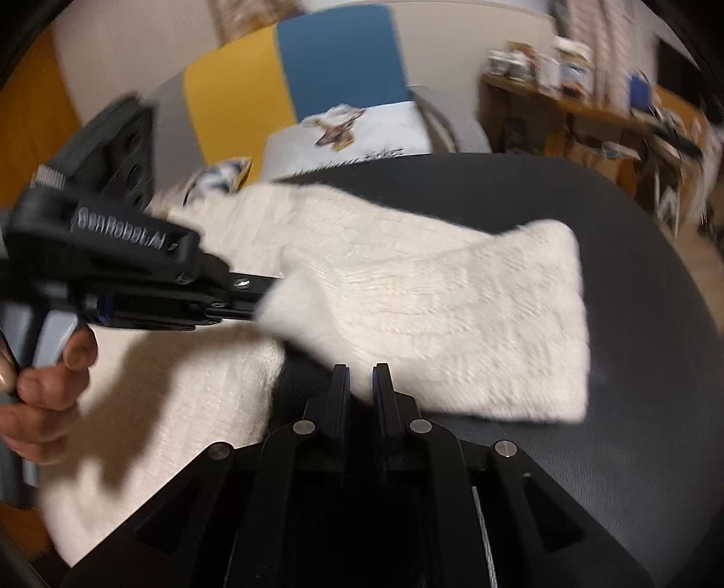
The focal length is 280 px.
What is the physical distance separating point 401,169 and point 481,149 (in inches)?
9.12

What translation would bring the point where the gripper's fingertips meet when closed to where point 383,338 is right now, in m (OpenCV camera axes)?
(0.013, -0.017, 0.018)

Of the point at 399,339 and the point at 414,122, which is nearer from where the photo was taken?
the point at 399,339

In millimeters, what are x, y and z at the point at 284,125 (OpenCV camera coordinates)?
(-241, -576, 757)

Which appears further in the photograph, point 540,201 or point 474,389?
point 540,201

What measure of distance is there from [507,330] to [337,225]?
0.532 ft

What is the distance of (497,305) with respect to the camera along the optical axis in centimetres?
13.4

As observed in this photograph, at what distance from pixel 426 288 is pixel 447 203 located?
0.134m

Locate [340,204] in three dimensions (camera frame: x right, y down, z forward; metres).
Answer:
(-0.017, -0.091, 0.249)

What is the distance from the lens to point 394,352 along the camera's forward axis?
0.141 meters

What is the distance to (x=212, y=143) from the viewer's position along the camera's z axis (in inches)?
30.63

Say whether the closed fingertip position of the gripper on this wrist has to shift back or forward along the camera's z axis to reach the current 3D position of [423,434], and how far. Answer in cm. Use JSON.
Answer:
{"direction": "back", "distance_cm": 5.8}

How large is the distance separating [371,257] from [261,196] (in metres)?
0.177

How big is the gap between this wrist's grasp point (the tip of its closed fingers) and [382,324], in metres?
0.035

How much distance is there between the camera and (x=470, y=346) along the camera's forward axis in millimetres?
130

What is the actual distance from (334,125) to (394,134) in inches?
6.59

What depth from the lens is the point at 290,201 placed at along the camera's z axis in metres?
0.271

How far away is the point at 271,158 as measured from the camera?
0.677m

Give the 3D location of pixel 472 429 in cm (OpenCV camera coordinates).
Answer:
(5.8, 6.5, 12.1)

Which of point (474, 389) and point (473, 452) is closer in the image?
point (473, 452)

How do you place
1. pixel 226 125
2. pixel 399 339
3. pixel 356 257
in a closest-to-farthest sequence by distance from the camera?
pixel 399 339
pixel 356 257
pixel 226 125

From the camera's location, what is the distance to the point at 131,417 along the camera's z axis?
5.88 inches

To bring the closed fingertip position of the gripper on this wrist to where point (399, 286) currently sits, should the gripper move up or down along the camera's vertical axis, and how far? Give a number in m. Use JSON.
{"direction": "up", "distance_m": 0.045}

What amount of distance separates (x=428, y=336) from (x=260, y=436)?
10.7 centimetres

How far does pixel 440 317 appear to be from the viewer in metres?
0.146

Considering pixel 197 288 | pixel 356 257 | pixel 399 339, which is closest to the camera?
pixel 197 288

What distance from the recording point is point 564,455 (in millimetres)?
97
